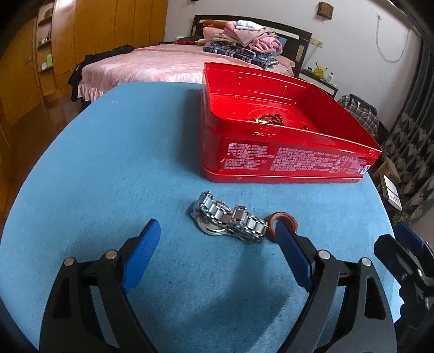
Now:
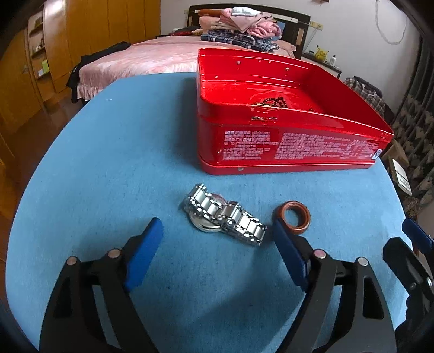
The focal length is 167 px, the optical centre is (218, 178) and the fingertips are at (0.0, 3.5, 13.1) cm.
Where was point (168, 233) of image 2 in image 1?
[170, 234]
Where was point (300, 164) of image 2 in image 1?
[292, 176]
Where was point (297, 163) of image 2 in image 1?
[289, 175]
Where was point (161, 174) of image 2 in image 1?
[165, 179]
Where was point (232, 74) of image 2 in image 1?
[233, 89]
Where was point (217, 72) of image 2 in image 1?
[219, 86]
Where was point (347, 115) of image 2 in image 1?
[338, 133]
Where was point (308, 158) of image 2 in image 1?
[300, 171]
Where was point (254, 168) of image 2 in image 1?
[251, 177]
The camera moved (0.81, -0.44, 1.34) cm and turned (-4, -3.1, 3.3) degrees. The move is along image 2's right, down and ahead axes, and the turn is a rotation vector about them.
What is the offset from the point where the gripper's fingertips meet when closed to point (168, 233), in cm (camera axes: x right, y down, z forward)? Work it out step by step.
Same point in image 1: (170, 234)
Lens distortion: too large to triangulate
Estimated depth ≈ 11.2 cm
Right of the camera ≈ -3.6 cm
Down from the camera ≈ 3.9 cm
Offset = (right, down, depth) - fingertips = (-3.6, 3.9, 11.2) - (0.0, 3.5, 13.1) = (-3.6, 0.4, -1.9) cm
Between the fingers? maybe
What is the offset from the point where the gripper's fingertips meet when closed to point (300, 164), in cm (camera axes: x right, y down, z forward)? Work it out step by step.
Same point in image 1: (292, 176)
Lens distortion: small
Without the rotation = (292, 176) rotated by (4, 3.1, -3.3) degrees = (303, 159)
Parallax in y = 159 - 164 = -5 px, too small to triangulate
Estimated depth ≈ 14.2 cm
Right of the camera ≈ 7.6 cm
Down from the camera ≈ -1.3 cm
Offset = (right, down, depth) - fingertips = (7.6, -1.3, 14.2) - (0.0, 3.5, 13.1) = (7.6, -4.8, 1.1) cm
Between the fingers? no
